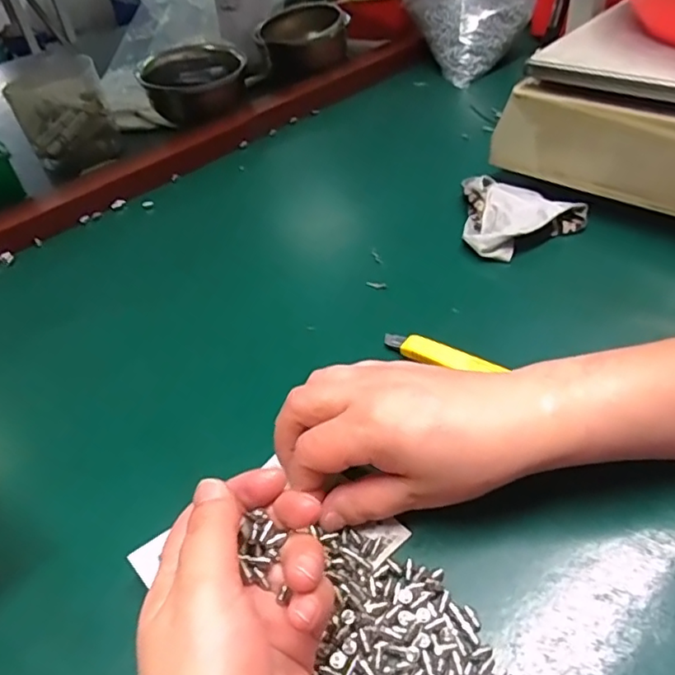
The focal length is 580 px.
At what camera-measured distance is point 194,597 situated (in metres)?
0.193

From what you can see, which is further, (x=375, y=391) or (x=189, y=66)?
(x=189, y=66)

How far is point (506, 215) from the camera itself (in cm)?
45.5

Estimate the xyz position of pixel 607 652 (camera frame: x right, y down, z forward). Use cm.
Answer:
(11.4, 13.2, 24.0)

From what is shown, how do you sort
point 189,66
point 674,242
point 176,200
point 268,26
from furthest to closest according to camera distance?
point 268,26, point 189,66, point 176,200, point 674,242

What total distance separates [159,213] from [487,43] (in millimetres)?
446

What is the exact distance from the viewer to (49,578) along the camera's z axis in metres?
0.304

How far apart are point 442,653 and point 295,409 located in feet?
0.415

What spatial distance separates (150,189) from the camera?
23.75 inches

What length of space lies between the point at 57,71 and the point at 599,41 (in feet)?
1.798

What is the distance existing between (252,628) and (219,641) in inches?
0.48

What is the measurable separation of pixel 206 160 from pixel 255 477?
47.2 centimetres

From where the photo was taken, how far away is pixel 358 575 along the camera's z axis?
0.888 feet

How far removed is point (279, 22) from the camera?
2.558 feet

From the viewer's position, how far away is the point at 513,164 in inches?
19.39

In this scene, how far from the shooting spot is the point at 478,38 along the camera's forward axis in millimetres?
701

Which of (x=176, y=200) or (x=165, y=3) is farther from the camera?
(x=165, y=3)

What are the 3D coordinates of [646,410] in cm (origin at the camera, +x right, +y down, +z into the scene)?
(14.0, 3.3, 25.9)

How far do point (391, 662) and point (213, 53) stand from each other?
69.2 cm

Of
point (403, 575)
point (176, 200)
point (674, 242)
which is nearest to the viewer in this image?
point (403, 575)

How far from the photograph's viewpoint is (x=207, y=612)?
18.9 centimetres

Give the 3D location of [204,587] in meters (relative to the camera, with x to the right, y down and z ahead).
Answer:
(-0.045, 0.084, 0.194)

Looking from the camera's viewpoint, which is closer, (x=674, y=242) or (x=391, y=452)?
(x=391, y=452)
